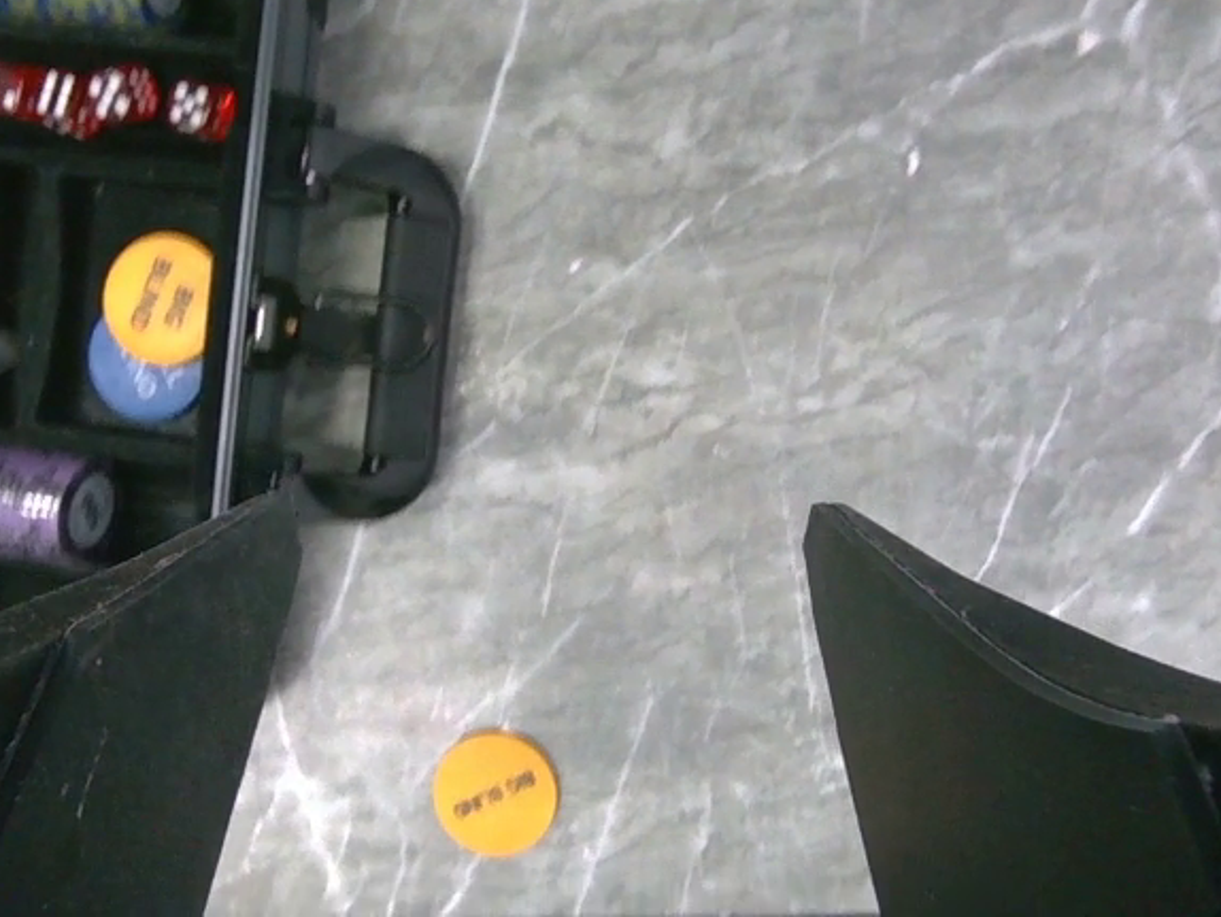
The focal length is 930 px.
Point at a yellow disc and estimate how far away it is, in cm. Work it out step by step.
Pixel: (494, 777)
Edges: (432, 793), (558, 793)
Span in pixels = 558 − 432 = 126 px
Real span ≈ 4.9 cm
Distance from the camera = focal length × real span ÷ span in pixels = 930 × 4.9 ÷ 126 = 36.2 cm
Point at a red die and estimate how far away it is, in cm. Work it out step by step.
Pixel: (124, 88)
Edges: (88, 98), (158, 91)
Span in pixels = √((158 − 88)² + (98 − 91)²) = 70 px
Real span ≈ 2.4 cm
Distance from the camera = focal length × real span ÷ span in pixels = 930 × 2.4 ÷ 70 = 31.9 cm
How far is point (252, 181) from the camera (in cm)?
30.4
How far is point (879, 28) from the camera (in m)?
0.336
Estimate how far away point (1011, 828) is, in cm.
7.7
